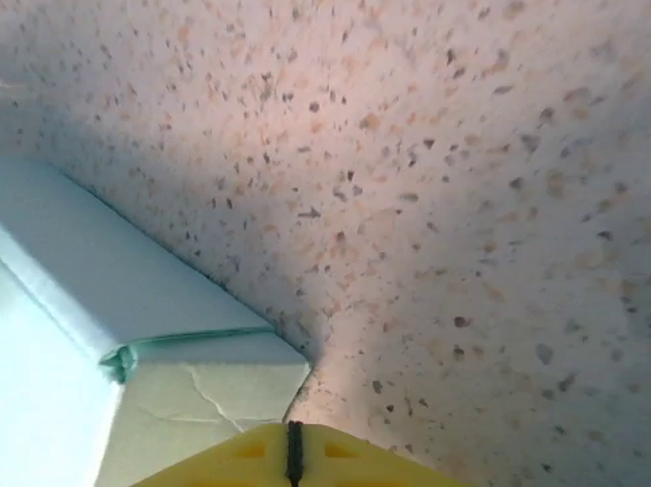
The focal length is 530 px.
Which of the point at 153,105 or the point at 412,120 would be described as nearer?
the point at 412,120

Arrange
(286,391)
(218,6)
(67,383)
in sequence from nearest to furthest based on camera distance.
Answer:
(67,383), (286,391), (218,6)

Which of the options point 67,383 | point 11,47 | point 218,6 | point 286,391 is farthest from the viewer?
point 11,47

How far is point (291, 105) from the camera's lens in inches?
4.54

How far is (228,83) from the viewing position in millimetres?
125

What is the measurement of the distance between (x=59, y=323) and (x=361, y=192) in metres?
0.061

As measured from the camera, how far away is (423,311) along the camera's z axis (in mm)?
98

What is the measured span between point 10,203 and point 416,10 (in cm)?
9.9

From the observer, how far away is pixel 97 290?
0.313ft

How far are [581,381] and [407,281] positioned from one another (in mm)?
33

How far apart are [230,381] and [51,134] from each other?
0.393 feet

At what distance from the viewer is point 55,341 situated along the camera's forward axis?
3.47 inches

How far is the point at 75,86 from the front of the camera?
0.526 ft

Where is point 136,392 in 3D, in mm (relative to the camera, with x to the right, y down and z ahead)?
(-30, 24, 81)

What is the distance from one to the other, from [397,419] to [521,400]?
0.023 metres

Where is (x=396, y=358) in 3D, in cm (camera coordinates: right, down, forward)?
(1.3, 2.2, 10.1)

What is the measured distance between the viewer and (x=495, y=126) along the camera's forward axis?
0.092m

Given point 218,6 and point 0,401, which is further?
point 218,6

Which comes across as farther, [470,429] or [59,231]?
[59,231]

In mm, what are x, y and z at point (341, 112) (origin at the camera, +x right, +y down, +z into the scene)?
(3, -27, 109)

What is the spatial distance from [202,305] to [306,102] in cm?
4.8

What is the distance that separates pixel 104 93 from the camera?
15.2cm

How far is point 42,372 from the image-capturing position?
9.0 centimetres
